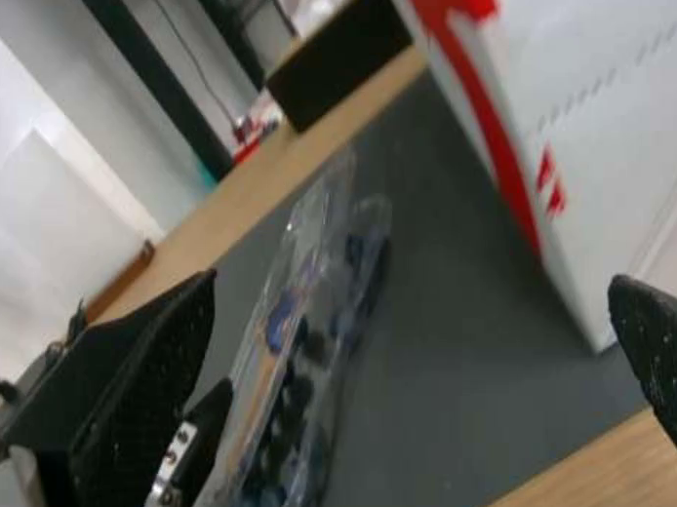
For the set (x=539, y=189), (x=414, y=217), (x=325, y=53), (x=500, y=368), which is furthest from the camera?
(x=325, y=53)

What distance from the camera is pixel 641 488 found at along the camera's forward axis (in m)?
0.17

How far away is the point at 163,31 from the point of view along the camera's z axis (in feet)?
3.37

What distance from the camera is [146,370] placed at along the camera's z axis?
8.9cm

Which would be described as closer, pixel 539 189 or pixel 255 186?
pixel 539 189

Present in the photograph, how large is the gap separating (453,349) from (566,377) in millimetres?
71

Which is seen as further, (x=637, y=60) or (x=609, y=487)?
(x=609, y=487)

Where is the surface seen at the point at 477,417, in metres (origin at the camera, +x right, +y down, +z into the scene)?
(0.071, 0.063, 0.234)

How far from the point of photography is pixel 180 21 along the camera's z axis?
1.13 meters

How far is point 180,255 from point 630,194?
679 mm

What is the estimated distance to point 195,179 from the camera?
102.4 cm

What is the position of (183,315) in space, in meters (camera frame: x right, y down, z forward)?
(-0.033, 0.010, 0.104)

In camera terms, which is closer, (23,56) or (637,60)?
(637,60)

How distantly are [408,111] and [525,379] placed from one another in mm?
312

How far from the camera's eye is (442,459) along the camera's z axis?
0.769 feet

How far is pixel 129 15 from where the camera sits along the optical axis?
0.87 m

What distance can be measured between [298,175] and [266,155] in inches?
6.43

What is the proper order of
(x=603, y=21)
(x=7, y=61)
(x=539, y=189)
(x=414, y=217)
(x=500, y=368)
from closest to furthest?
1. (x=603, y=21)
2. (x=539, y=189)
3. (x=500, y=368)
4. (x=414, y=217)
5. (x=7, y=61)

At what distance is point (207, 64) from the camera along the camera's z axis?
1.16 meters

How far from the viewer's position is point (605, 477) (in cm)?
17.8

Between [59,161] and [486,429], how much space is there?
0.75m

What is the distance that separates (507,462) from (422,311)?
0.11m

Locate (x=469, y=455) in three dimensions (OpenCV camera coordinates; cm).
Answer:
(6.4, 7.4, 22.5)
